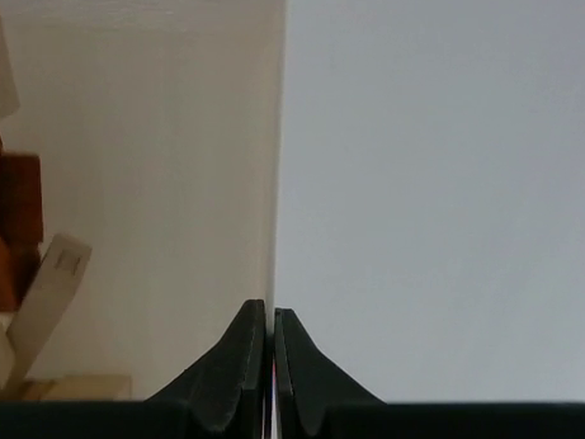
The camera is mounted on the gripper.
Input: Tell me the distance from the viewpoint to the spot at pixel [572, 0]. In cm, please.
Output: 55.3
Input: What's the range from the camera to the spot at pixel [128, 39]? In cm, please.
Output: 19.3
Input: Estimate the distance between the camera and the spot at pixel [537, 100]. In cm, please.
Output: 58.5
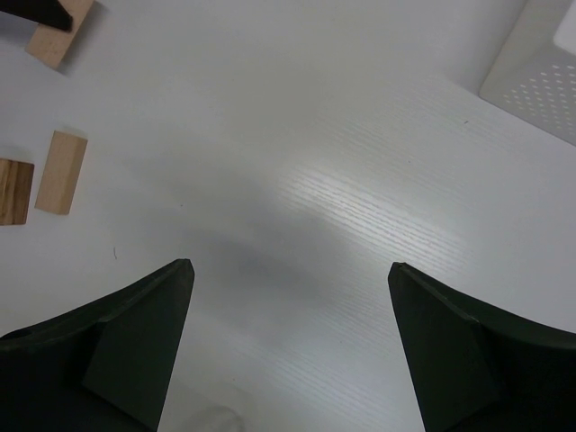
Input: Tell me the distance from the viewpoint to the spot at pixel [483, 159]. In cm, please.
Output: 31.4
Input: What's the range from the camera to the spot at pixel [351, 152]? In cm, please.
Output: 32.0
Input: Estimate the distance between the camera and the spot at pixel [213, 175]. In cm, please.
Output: 32.8
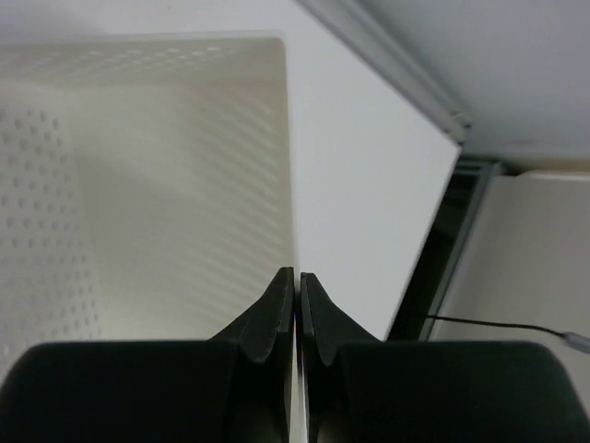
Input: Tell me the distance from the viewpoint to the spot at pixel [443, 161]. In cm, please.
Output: 52.8
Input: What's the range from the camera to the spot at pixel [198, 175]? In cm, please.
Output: 20.0
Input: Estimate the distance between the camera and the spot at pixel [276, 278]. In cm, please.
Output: 13.0
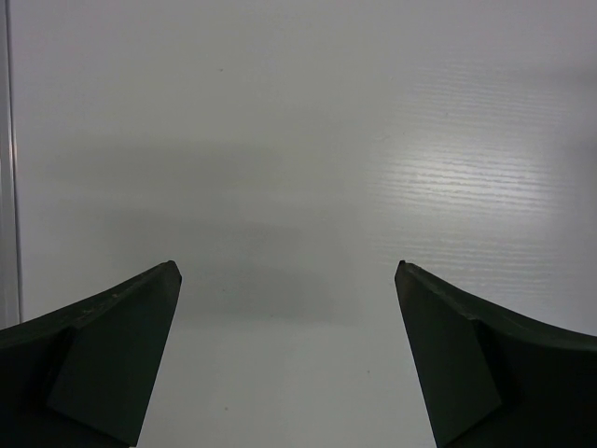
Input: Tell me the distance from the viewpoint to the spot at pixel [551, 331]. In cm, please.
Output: 7.6
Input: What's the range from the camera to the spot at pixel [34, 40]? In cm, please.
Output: 26.7
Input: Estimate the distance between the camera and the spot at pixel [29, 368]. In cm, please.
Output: 6.7
